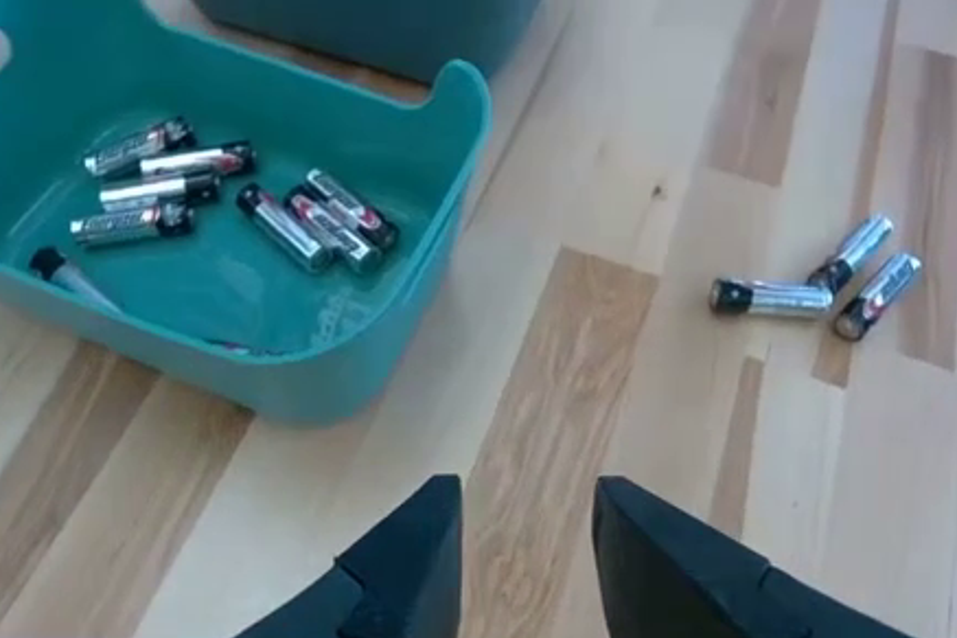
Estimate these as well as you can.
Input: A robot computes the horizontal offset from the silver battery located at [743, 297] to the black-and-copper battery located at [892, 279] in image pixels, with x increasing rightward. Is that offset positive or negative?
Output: positive
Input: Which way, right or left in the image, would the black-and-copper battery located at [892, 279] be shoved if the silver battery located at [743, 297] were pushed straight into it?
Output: right
